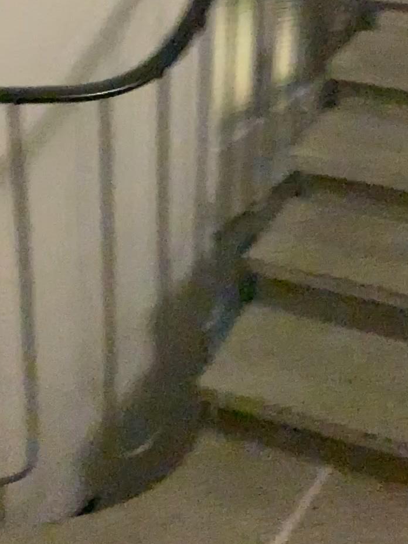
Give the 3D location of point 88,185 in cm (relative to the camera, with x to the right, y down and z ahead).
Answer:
(-28, -21, 226)

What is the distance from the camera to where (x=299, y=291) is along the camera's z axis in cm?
240

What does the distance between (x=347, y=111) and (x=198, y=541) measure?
4.02 ft

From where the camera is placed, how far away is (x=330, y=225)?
2.39 m

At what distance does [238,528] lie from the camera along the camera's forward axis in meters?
1.94

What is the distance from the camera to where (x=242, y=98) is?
2.65 metres

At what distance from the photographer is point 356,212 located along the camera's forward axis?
2422mm

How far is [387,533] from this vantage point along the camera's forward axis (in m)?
1.94

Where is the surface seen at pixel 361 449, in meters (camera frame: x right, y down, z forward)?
(0.34, 0.39, 2.08)

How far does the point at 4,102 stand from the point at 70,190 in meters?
0.57

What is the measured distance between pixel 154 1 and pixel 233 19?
0.38 meters

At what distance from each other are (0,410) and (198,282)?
855 millimetres

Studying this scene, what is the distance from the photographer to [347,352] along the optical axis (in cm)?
220

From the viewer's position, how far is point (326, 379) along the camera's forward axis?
6.99 ft

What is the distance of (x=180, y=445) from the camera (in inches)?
118

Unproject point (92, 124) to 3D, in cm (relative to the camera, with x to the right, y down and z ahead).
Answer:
(-26, -35, 221)
